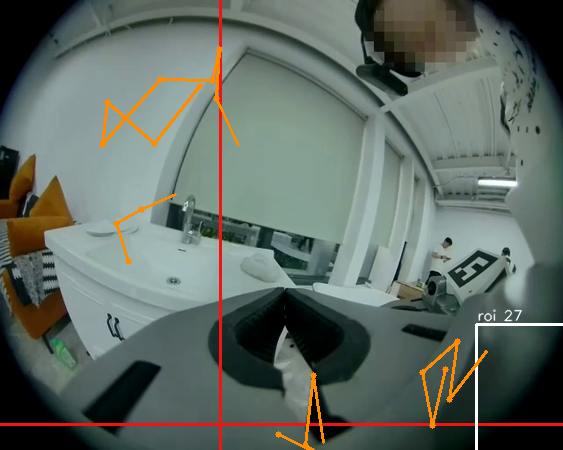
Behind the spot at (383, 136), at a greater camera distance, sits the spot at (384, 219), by 36.8 cm.
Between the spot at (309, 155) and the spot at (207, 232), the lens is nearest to the spot at (309, 155).
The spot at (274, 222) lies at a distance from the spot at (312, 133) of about 86.2 cm.
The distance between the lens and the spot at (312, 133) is 103.1 cm.
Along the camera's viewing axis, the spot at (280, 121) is 92.0 cm out.
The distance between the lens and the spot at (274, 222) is 102.1 cm.
